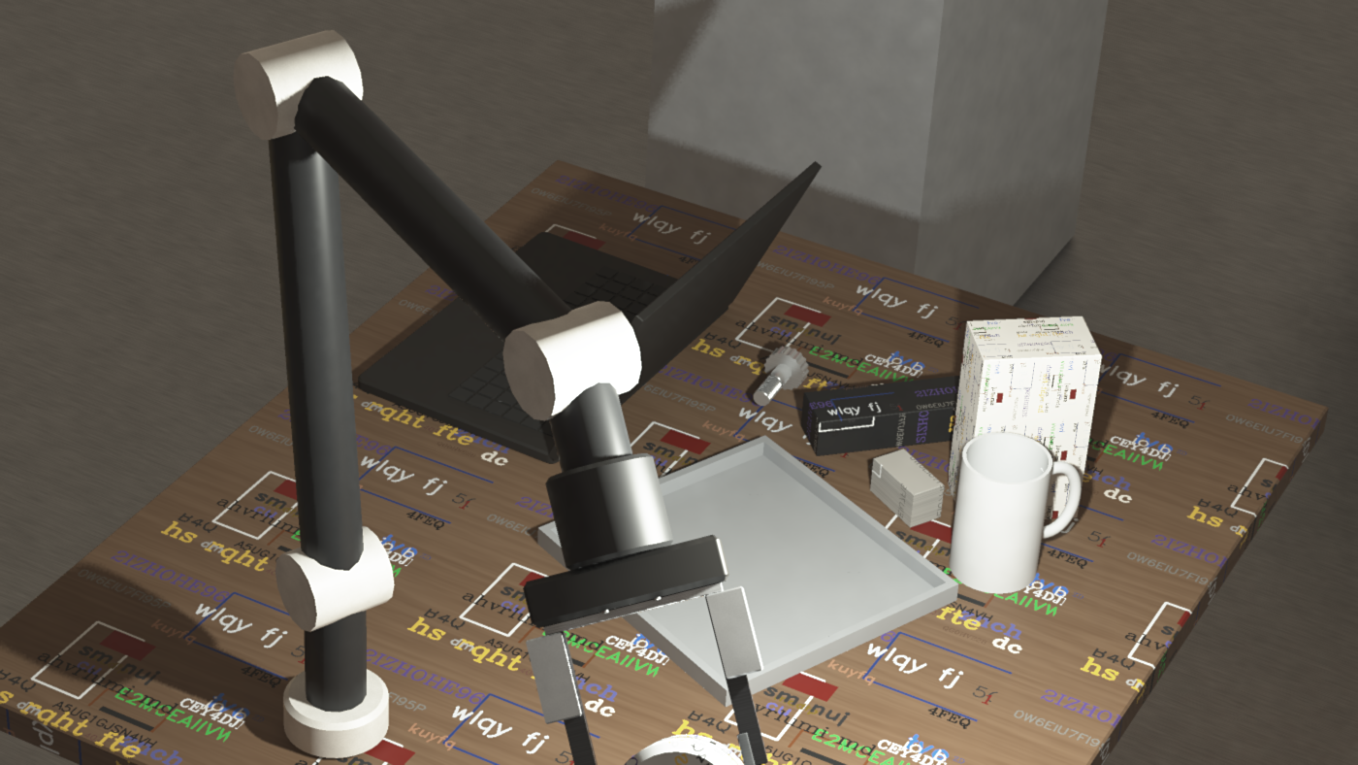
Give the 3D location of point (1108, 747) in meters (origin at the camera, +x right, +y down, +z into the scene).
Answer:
(0.337, 0.286, 2.479)

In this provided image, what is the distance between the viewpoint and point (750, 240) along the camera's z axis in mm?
2770

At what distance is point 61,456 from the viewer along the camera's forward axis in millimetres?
3865

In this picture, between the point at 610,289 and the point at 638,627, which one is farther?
the point at 610,289

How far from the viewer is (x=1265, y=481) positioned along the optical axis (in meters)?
2.76

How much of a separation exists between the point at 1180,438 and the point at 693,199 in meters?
1.25

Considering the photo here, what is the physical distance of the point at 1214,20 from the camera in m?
4.99

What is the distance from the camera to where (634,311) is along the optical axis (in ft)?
9.56

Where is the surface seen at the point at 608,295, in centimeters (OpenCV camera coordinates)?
(-6.5, -8.1, 293.4)

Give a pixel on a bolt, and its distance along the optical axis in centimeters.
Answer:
(781,374), 281.7 centimeters

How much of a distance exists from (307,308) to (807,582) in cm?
58.1

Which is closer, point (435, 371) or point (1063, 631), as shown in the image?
point (1063, 631)

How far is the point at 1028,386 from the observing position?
261.7cm

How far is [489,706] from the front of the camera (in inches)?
96.81

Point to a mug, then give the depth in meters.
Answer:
(1005, 511), 2.564 meters

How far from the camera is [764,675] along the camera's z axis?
248.5cm

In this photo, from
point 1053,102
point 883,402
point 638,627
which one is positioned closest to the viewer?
point 638,627

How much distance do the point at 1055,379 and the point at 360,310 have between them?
5.648ft

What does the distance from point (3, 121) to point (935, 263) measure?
1451mm
